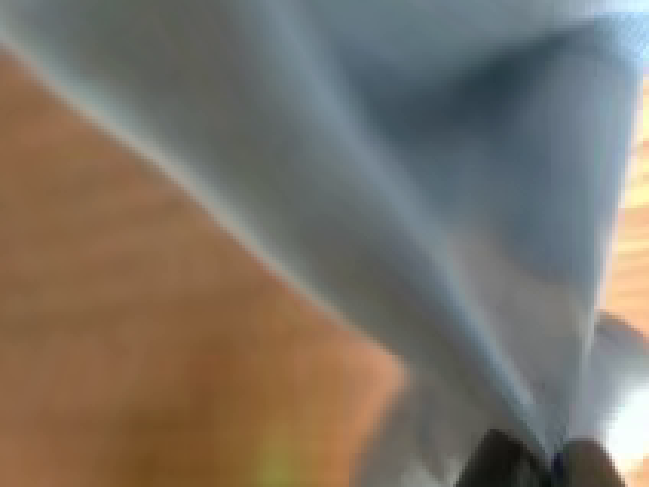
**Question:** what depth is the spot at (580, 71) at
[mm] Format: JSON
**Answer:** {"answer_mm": 181}

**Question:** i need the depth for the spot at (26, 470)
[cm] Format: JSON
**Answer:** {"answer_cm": 28.6}

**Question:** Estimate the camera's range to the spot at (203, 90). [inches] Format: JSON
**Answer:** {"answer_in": 7.3}

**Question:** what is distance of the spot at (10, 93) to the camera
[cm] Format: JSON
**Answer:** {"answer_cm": 20.1}

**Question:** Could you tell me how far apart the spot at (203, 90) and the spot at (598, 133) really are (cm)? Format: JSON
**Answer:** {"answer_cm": 7.5}

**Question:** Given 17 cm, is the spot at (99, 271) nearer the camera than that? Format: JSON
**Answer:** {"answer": false}

